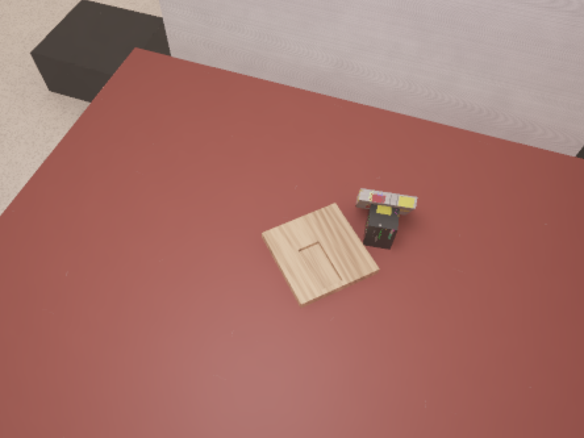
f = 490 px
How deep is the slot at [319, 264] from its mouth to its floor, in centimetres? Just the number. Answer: 0.8
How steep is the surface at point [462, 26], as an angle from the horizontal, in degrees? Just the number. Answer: 90
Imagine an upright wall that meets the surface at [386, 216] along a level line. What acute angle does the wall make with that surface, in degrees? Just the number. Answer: 90
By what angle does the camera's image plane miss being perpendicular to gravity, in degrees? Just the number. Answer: 34
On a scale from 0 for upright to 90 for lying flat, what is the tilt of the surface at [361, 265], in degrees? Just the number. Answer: 90
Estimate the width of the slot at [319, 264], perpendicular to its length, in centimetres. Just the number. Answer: 3.9
